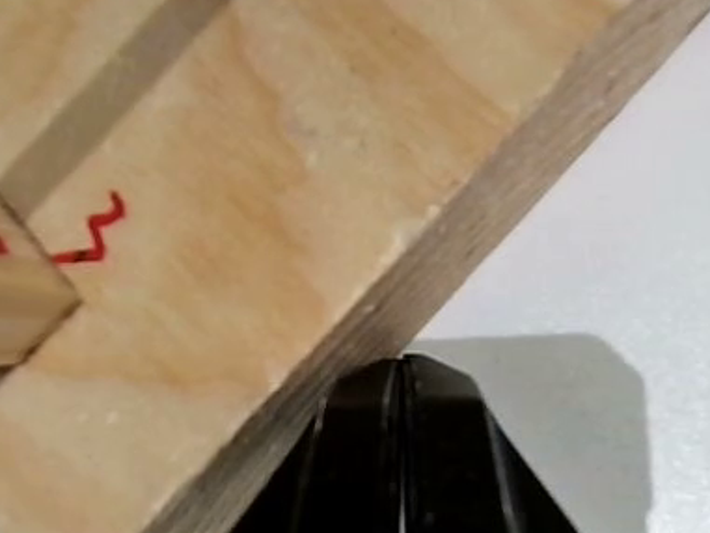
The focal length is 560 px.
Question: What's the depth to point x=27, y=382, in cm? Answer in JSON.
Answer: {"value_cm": 9.7}

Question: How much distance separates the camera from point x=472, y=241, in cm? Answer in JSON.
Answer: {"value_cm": 10.1}

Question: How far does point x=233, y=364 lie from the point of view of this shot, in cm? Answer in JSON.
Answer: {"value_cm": 8.6}

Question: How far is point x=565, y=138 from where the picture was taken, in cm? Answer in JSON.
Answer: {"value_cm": 10.4}

